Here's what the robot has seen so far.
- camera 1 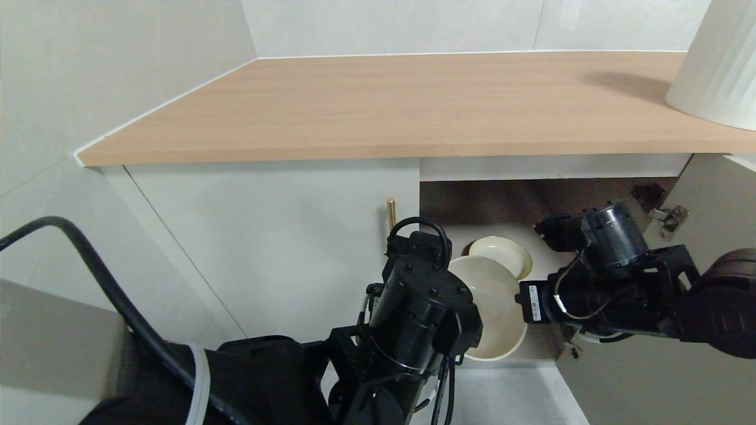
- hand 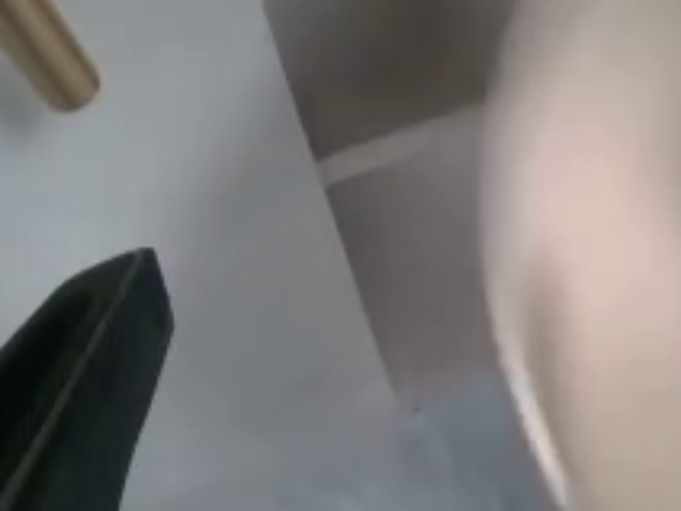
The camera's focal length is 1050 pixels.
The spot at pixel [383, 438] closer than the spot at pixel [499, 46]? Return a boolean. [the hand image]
false

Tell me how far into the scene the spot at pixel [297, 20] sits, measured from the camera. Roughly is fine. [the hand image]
approx. 340 millimeters

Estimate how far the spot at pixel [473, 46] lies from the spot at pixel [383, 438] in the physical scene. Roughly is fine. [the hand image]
approx. 388 millimeters

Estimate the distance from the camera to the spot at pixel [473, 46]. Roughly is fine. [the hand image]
approx. 332 millimeters

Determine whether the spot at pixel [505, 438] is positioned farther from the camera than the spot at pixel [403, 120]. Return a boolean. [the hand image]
true

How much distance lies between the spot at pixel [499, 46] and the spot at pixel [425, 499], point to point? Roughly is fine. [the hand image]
approx. 391 millimeters

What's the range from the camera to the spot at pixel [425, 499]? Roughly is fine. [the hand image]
approx. 657 millimeters

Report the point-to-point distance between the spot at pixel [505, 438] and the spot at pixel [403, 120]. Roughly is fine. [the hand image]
approx. 386 millimeters

